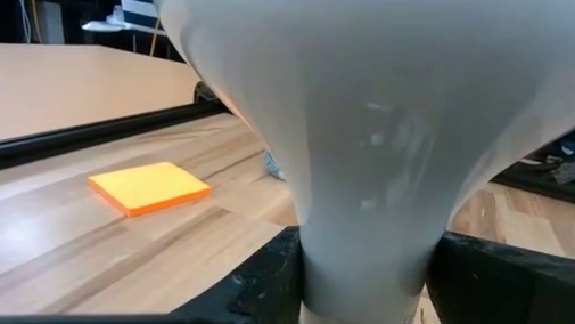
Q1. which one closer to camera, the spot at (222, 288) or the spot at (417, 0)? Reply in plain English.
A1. The spot at (417, 0) is nearer.

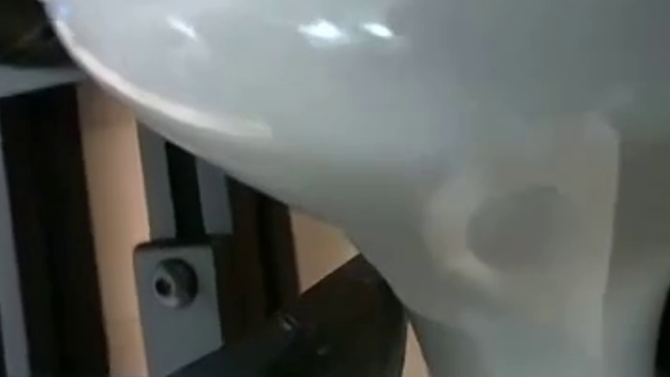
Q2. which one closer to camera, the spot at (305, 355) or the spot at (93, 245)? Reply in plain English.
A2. The spot at (305, 355) is nearer.

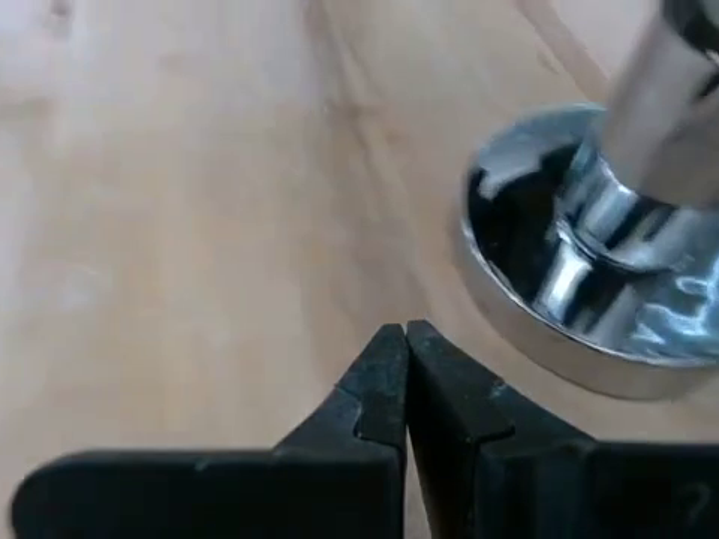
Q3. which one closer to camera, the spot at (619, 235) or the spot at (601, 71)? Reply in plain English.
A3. The spot at (619, 235) is nearer.

